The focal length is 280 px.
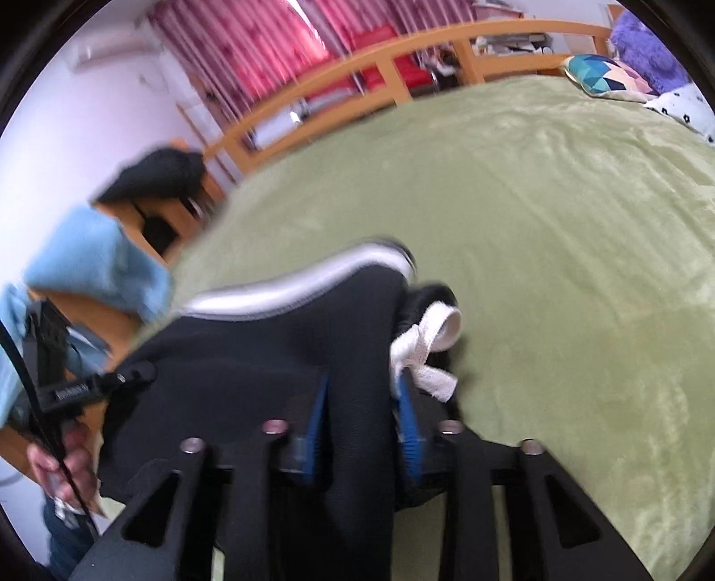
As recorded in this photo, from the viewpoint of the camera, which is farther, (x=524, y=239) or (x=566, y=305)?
(x=524, y=239)

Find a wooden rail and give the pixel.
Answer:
(402, 49)

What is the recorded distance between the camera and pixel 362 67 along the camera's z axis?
649 millimetres

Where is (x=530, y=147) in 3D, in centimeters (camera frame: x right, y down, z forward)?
(27.8, -25.9, 33.7)

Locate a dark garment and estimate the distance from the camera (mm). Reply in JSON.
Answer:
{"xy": [157, 174], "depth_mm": 607}

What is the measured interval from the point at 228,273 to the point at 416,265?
1.311 feet

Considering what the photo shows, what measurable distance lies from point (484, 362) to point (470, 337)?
25 mm

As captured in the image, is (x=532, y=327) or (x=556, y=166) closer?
(x=532, y=327)

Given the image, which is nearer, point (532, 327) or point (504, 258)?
point (532, 327)

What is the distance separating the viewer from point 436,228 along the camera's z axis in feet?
1.013

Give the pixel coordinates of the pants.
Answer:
(268, 349)

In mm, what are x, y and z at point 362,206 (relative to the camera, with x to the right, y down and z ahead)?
(1, -158, 424)

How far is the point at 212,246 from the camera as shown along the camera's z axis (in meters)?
0.710

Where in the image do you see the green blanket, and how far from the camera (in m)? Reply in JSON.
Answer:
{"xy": [559, 224], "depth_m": 0.229}

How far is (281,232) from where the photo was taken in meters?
0.507

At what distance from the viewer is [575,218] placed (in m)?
0.221

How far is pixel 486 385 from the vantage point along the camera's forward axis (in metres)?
0.176

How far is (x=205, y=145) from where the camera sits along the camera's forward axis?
66.60 inches

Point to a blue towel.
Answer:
[98,268]

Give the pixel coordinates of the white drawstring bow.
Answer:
(429, 340)

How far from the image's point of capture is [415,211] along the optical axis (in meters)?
0.350

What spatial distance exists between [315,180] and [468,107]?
17.81 inches

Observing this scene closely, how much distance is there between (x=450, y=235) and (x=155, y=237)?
3.279 feet
